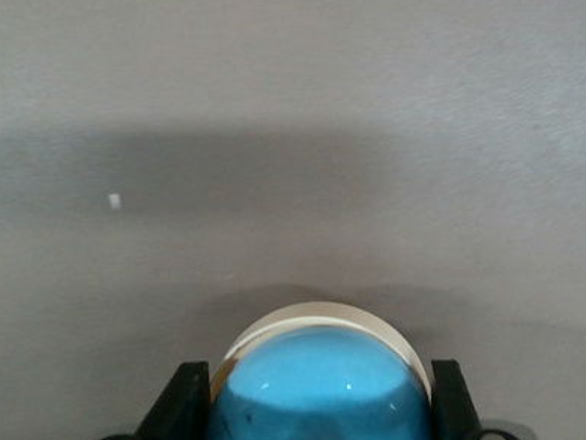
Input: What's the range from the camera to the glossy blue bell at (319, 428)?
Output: 13.3 centimetres
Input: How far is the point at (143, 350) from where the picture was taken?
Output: 20.7 centimetres
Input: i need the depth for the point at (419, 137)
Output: 18.6 centimetres
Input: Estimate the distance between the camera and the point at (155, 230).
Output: 20.1 centimetres
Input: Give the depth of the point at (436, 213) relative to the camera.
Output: 18.8 centimetres
